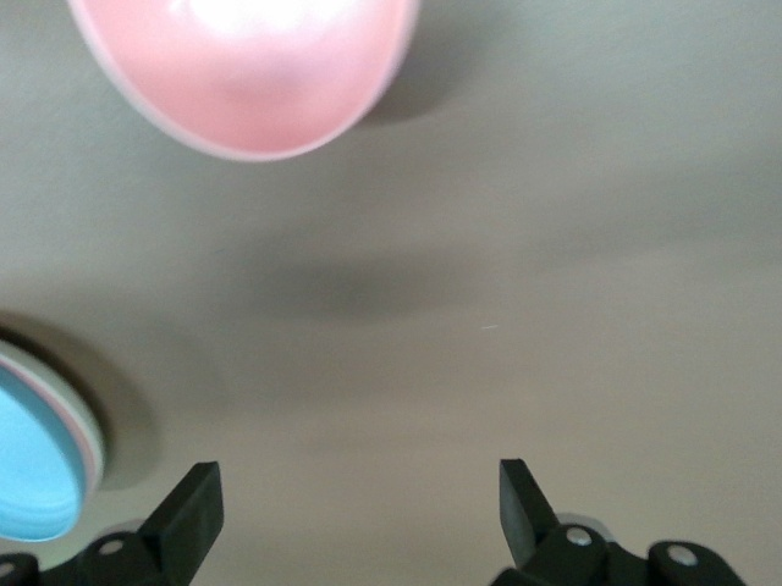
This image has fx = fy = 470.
Relative to where the jaws point in the wrist view, the pink plate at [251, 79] is 6.2 inches up.
Measured sideways from the fingers, the position of the pink plate is 2.3 inches to the left.
